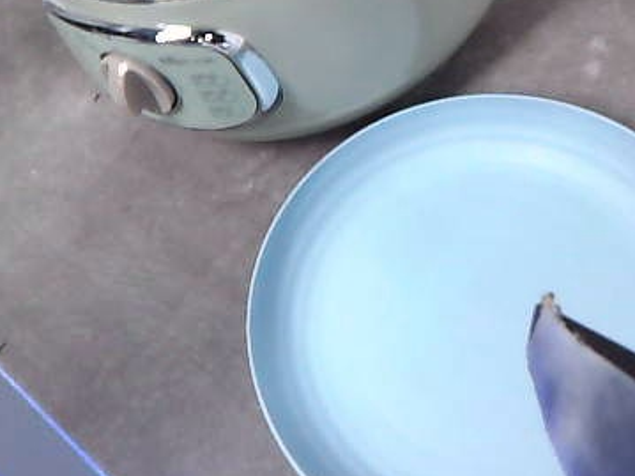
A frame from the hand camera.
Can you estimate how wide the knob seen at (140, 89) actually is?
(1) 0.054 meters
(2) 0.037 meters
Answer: 2
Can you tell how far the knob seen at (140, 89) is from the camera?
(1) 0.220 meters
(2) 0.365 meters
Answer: 2
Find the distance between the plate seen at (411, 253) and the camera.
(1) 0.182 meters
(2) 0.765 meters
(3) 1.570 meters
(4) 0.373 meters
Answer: 4
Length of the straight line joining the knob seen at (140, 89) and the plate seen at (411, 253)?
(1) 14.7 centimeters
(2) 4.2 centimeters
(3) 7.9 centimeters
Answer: 1
